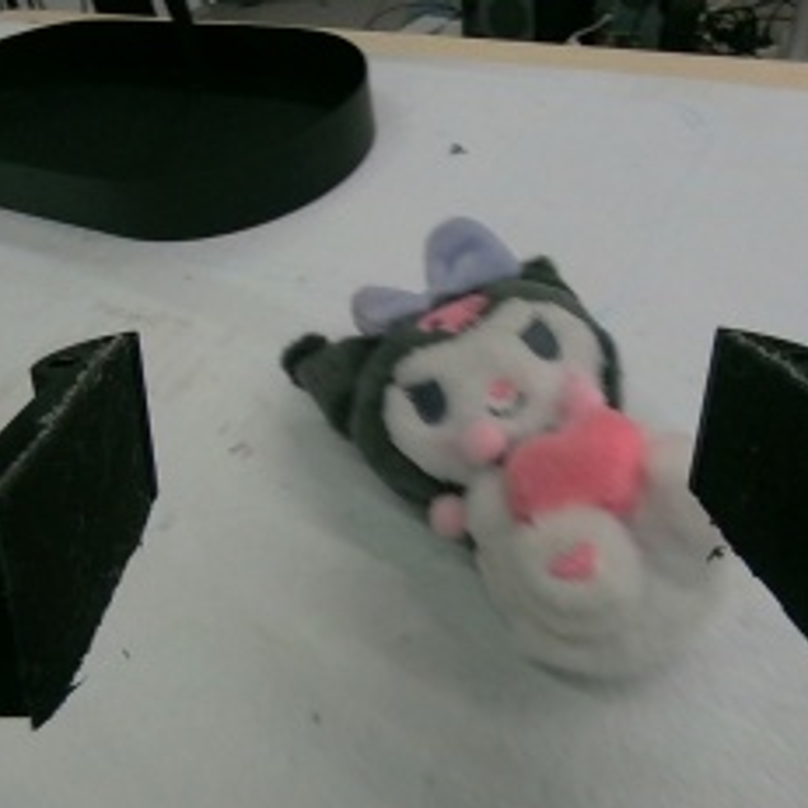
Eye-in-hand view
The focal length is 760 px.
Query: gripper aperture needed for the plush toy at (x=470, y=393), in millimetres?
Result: Edge to edge, the plush toy at (x=470, y=393) spans 55 mm.
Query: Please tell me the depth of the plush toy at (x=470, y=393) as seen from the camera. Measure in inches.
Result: The estimated depth of the plush toy at (x=470, y=393) from the camera is 6.6 in.
